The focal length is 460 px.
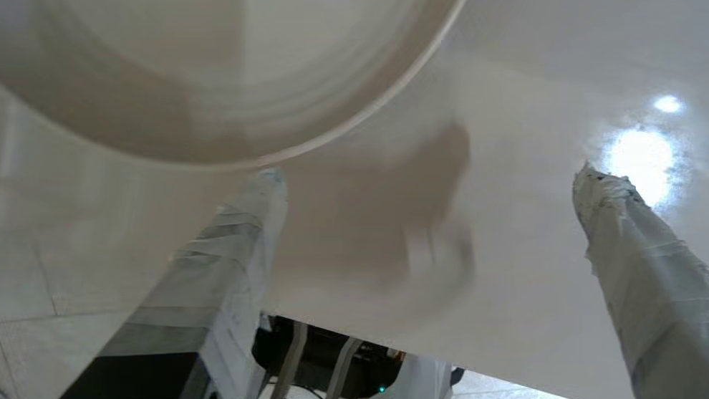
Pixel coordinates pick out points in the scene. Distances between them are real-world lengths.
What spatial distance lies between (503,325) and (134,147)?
0.502ft

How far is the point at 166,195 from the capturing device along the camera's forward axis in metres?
0.185

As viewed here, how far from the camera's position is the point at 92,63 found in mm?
176

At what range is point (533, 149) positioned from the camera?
16.1 centimetres

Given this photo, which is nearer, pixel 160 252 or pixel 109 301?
pixel 160 252

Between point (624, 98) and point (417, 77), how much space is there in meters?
0.073

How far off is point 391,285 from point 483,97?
0.262 ft

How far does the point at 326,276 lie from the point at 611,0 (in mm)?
142

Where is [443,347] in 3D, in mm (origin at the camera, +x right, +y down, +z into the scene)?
(37, 61, 185)

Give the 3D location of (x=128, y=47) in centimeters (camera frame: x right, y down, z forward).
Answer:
(-8.1, -5.4, 17.3)

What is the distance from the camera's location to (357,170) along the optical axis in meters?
0.172

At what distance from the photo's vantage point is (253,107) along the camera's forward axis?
172 mm

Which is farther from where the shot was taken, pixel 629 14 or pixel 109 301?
pixel 109 301

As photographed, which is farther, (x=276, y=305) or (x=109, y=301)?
(x=109, y=301)

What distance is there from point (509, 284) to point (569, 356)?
1.63 inches

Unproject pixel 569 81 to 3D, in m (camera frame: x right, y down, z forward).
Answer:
(0.075, -0.041, 0.154)

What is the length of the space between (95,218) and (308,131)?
0.315ft

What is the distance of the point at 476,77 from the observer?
0.158 metres

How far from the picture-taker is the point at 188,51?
0.171 meters

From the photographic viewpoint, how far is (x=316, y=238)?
0.181 m

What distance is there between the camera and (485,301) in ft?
0.585
